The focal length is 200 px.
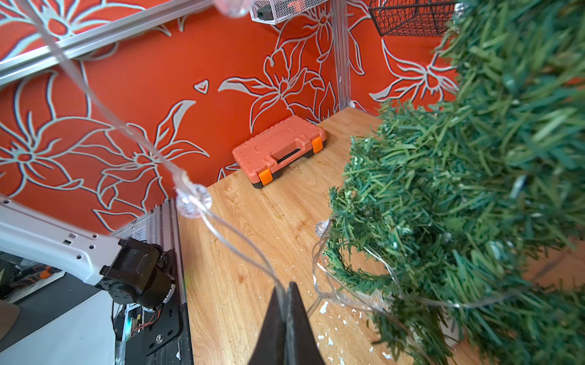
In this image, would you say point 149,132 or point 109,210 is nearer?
point 149,132

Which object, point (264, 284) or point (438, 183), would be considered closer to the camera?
point (438, 183)

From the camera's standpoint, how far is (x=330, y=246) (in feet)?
0.729

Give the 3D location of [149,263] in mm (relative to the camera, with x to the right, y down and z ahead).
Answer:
(-250, 146, 374)

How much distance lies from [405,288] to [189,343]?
39.7 centimetres

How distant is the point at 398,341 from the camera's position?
0.156 m

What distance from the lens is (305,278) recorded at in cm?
39.4

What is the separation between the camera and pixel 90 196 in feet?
1.901

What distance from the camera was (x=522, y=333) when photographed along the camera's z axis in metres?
0.115

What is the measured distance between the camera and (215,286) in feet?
1.414

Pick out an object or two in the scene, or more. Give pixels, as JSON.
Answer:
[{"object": "string lights", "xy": [142, 142]}, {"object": "globe bulb", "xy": [194, 202]}]

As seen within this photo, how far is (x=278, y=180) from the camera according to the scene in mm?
612

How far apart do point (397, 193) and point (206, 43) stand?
0.600 metres

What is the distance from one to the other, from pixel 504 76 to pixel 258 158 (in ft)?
1.859

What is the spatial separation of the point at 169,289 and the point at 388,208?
0.471 metres

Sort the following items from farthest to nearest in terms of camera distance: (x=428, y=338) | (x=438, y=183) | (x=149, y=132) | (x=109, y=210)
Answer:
1. (x=109, y=210)
2. (x=149, y=132)
3. (x=428, y=338)
4. (x=438, y=183)

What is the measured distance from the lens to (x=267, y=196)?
57.5 cm

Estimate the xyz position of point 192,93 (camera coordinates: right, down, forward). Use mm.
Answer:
(-267, -223, 581)
